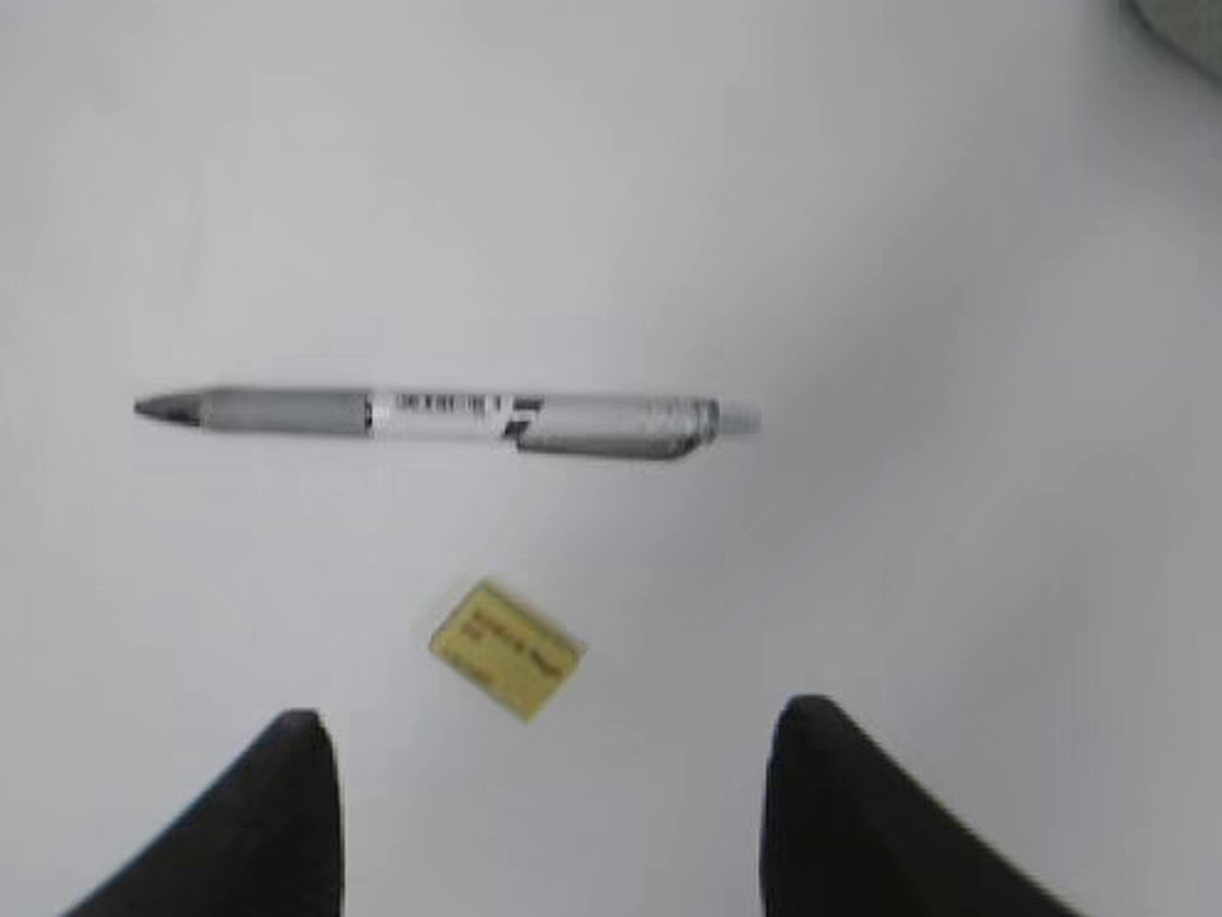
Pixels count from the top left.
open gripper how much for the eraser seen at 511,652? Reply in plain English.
A grasp on the eraser seen at 511,652 requires a jaw opening of about 2.4 centimeters.
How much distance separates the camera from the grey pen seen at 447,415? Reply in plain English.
Along the camera's viewing axis, the grey pen seen at 447,415 is 28.4 centimeters out.
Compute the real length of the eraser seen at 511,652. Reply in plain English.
End to end, the eraser seen at 511,652 spans about 3.4 centimeters.
